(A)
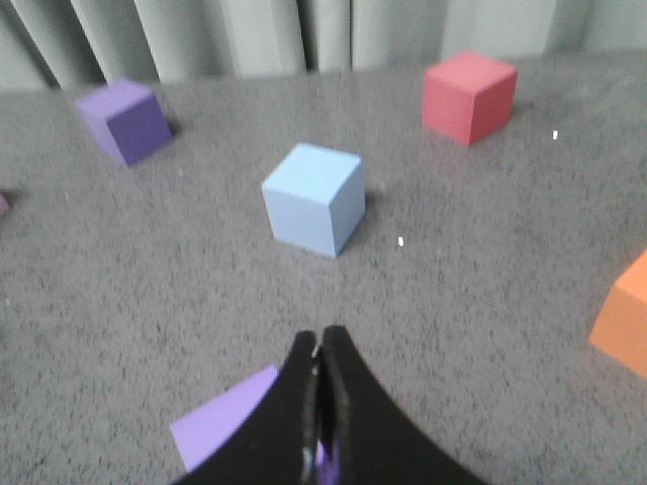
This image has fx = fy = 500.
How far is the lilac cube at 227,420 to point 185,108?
Estimated: 17.2 inches.
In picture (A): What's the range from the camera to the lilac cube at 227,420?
Close to 10.0 inches.
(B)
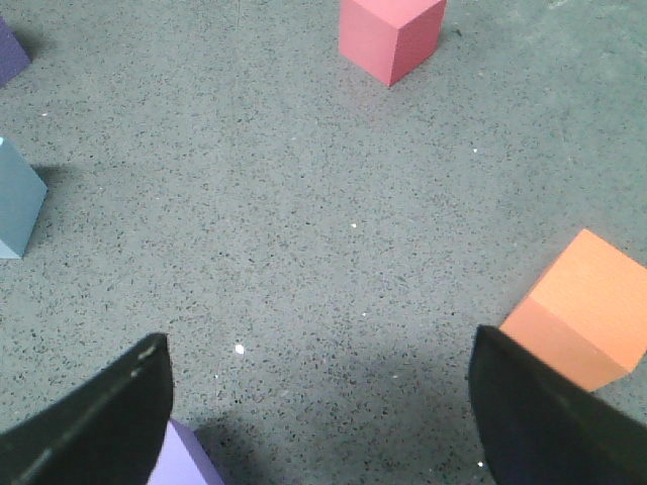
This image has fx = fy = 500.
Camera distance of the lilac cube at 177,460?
9.2 inches, roughly.
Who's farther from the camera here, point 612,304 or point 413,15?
Looks like point 413,15.
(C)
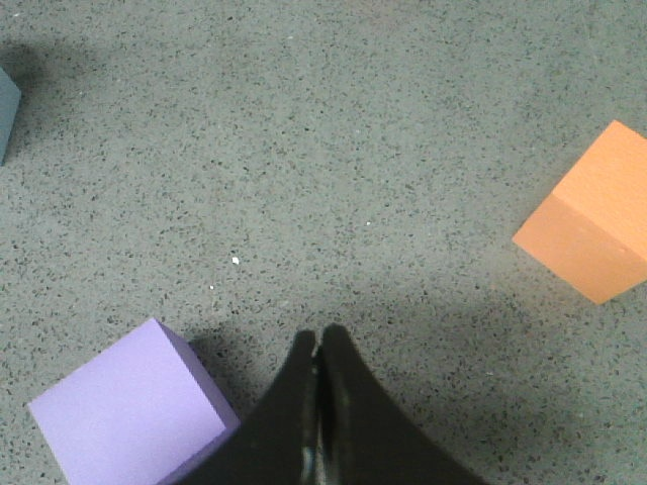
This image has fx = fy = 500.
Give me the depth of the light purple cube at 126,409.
I'd estimate 8.2 inches.
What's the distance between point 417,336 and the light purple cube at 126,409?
6.0 inches
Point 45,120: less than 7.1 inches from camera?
No
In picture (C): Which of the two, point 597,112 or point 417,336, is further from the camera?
Point 597,112 sits farther back.
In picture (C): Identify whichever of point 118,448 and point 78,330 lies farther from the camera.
Point 78,330 lies farther out.
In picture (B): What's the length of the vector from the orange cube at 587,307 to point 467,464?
It's about 4.4 inches.
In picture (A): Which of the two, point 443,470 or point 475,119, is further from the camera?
Point 475,119 is further away.
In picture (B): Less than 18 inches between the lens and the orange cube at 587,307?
Yes
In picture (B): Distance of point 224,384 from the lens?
Approximately 12.1 inches.
